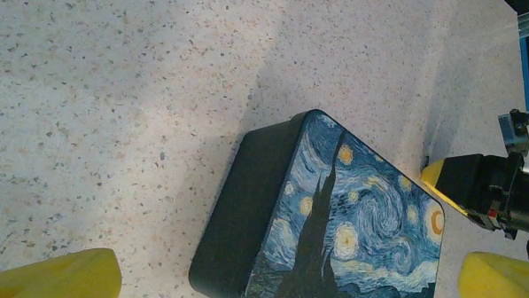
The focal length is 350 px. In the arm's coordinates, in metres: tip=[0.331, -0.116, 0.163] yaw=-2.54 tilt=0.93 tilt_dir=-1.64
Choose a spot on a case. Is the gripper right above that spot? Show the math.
Case: pixel (346, 257)
Where the gripper would land: (129, 235)
Error right in the picture ≈ 0.110 m
Error up in the picture ≈ -0.013 m
Picture right, in the arm's axes = (cos(yaw), sin(yaw)) = (cos(-2.54), sin(-2.54)) = (-0.824, -0.566)
Picture up, in the arm's axes = (-sin(yaw), cos(yaw)) = (0.566, -0.824)
Move = error right * picture right + error up * picture up = 0.110 * (-0.824, -0.566) + (-0.013) * (0.566, -0.824) = (-0.098, -0.052) m
New position = tip + move = (0.331, -0.116) + (-0.098, -0.052) = (0.233, -0.168) m
Distance to move = sqrt((-0.098)^2 + (-0.052)^2) = 0.111 m
Lined up (within 0.02 m)? 0.111 >= 0.02, so no
